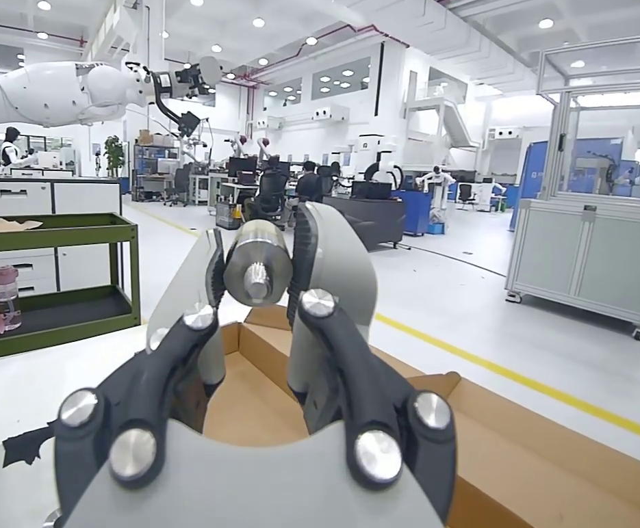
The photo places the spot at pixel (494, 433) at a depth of 0.5 m.
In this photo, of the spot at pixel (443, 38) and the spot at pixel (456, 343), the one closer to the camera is the spot at pixel (456, 343).
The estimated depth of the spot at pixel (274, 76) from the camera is 6.3 m.
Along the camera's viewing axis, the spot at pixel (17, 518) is 0.3 m out.
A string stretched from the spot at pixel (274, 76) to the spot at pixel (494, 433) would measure 7.2 m.
